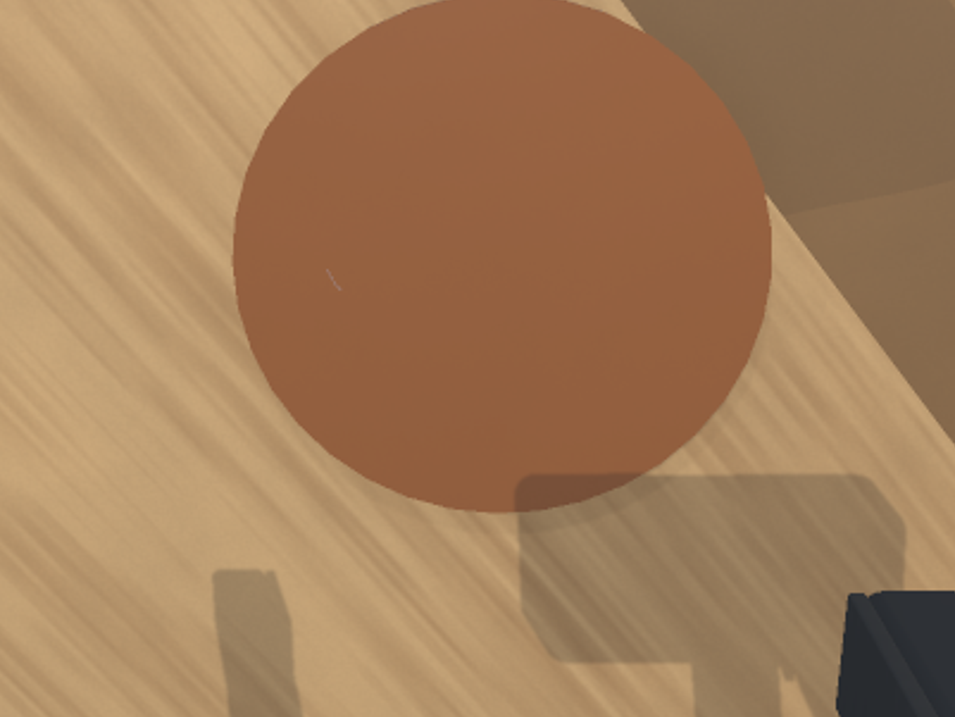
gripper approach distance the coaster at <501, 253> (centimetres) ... 10.0
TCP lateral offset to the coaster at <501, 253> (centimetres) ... right: 1.6
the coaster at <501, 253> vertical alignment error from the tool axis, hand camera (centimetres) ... up: 0.9
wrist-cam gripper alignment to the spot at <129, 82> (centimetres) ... left: 5.0, up: 3.8
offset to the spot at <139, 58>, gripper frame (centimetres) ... left: 4.8, up: 4.3, forward: 10.5
